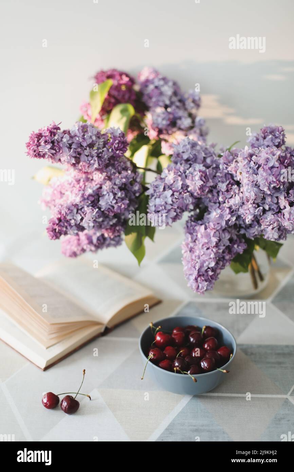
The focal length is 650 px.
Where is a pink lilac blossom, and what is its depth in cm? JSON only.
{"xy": [77, 146], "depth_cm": 80.0}
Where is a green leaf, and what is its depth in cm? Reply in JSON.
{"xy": [98, 97], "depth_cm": 101.5}
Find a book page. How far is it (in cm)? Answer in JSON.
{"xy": [93, 286], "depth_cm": 102.3}
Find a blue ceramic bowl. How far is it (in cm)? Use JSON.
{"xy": [179, 378], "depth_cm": 80.4}
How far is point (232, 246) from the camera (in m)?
0.848
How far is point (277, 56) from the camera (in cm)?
109.1
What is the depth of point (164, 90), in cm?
103.4
